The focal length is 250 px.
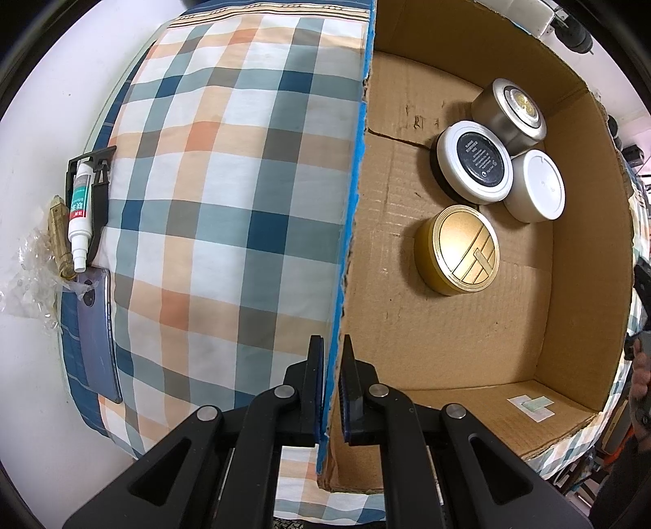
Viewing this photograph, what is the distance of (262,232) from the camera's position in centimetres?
18.0

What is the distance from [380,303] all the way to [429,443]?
0.12m

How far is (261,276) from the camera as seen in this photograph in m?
0.18

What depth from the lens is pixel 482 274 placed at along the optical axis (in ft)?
0.50

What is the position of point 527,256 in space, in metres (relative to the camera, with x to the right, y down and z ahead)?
(0.196, -0.019, 0.187)

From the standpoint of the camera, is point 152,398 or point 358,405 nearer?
point 358,405

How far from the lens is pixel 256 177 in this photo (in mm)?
178

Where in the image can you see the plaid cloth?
(228,183)

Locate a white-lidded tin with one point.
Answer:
(535, 185)

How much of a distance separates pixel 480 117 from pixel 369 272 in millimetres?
181

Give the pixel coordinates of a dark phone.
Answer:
(98, 330)

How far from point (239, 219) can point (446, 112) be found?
0.21m

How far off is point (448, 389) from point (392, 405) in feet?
0.50

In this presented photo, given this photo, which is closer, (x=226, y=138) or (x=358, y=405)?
(x=358, y=405)

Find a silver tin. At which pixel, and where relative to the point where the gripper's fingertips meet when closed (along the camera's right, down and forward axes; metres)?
[511,112], offset (0.151, -0.169, -0.002)

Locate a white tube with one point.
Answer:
(79, 216)

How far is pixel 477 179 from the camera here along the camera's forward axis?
0.515 ft

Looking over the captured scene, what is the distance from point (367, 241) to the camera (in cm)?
17.9

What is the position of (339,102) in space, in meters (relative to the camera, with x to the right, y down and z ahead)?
(0.011, -0.150, 0.179)

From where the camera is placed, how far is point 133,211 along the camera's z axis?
177 mm

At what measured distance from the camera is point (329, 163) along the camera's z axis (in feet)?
0.59

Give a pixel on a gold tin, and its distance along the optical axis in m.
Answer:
[458,250], 0.152 m
